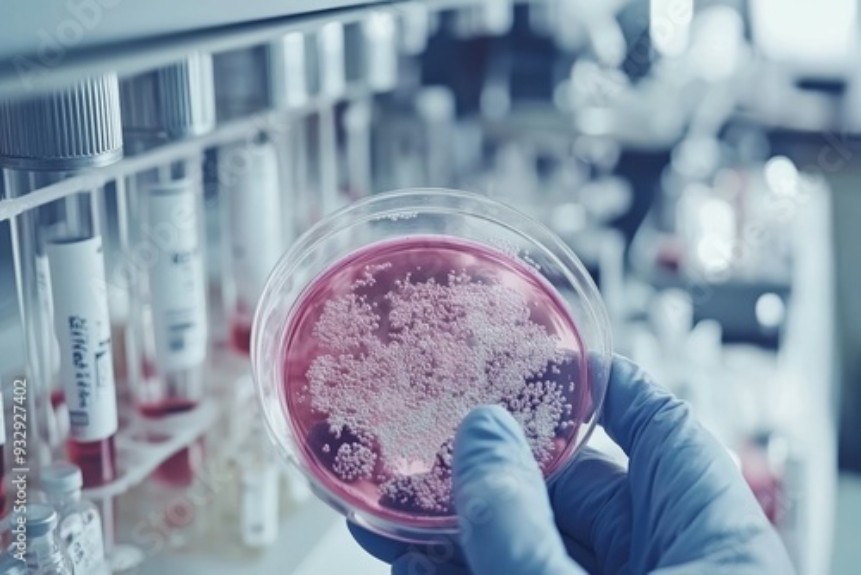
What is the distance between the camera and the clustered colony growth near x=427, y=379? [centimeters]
37.3 cm
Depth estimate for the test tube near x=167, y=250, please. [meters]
0.446 m
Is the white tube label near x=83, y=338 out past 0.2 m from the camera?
yes
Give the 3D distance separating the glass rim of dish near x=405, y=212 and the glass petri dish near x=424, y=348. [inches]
1.6 in
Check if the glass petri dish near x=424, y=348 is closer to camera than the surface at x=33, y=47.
no
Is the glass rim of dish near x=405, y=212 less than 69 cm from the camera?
yes
